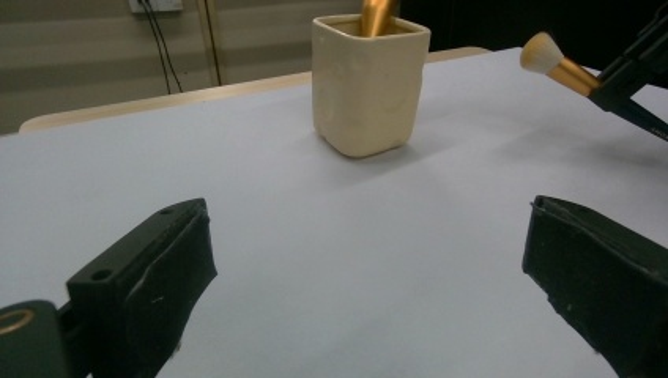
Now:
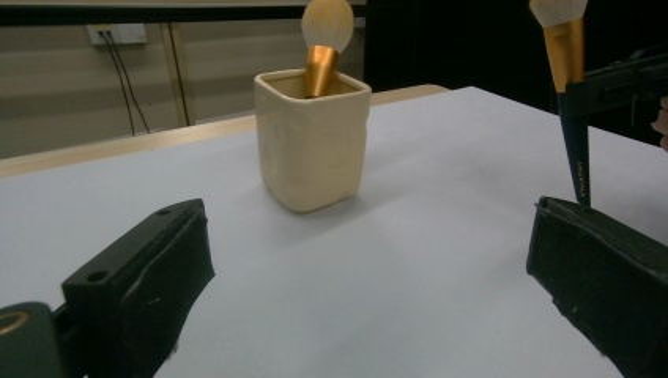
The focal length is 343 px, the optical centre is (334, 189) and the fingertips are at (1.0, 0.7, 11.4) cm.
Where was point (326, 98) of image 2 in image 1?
[389, 37]
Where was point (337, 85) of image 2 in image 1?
[393, 30]
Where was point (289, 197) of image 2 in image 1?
[343, 142]
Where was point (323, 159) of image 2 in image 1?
[381, 102]
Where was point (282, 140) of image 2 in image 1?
[341, 82]
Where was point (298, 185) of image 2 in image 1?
[354, 128]
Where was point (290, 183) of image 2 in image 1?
[346, 126]
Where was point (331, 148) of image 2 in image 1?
[389, 91]
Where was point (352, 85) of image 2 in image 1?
[409, 29]
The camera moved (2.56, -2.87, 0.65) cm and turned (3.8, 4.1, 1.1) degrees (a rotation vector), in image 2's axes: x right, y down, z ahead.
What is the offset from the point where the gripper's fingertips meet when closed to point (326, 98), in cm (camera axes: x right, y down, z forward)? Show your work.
Same point in image 1: (389, 37)
Lens distortion: small
Without the rotation = (389, 37) rotated by (-3.8, -4.1, -1.1) degrees = (360, 64)
Disparity in x = 360 - 326 = 34 px
Pixels from centre = 360 - 334 = 26 px
Depth = (focal length * move right - pixels from centre * move ahead) / disparity = (343 * 2.56 - 26 * 0.65) / 34 = (878.08 - 16.9) / 34 = 861.18 / 34 = 25.3 cm
Right of the camera = (x - centre x) * depth / focal length = (326 - 334) * 25.3 / 343 = -0.6 cm
Down from the camera = (y - centre y) * depth / focal length = (98 - 189) * 25.3 / 343 = -6.7 cm
From the fingertips = (right, down, depth) - fingertips = (-0.6, -6.7, 25.3) - (1.0, 0.7, 11.4) = (-1.6, -7.4, 13.9) cm
Is that point where the fingertips would close? no
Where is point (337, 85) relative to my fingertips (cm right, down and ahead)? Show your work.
Same point in image 1: (393, 30)
Lens distortion: small
Without the rotation = (393, 30) rotated by (-3.8, -4.1, -1.1) degrees = (364, 57)
Disparity in y = 57 - 85 = -28 px
Pixels from centre = 57 - 189 = -132 px
Depth = (focal length * move down - pixels from centre * move ahead) / disparity = (343 * (-2.87) - (-132) * 0.65) / (-28) = (-984.41 - (-85.8)) / (-28) = -898.61 / (-28) = 32.1 cm
Right of the camera = (x - centre x) * depth / focal length = (337 - 334) * 32.1 / 343 = 0.3 cm
Down from the camera = (y - centre y) * depth / focal length = (85 - 189) * 32.1 / 343 = -9.7 cm
From the fingertips = (right, down, depth) - fingertips = (0.3, -9.7, 32.1) - (1.0, 0.7, 11.4) = (-0.7, -10.4, 20.7) cm
Is that point where the fingertips would close? no
